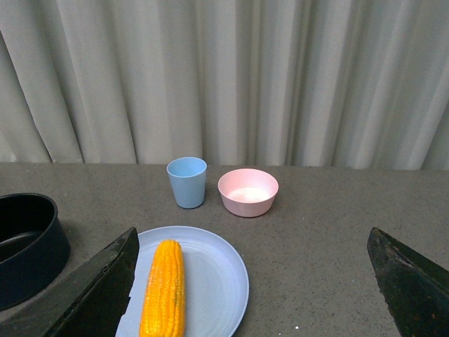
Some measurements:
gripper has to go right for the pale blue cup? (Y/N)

N.

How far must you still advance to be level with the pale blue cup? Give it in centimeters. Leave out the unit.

36.4

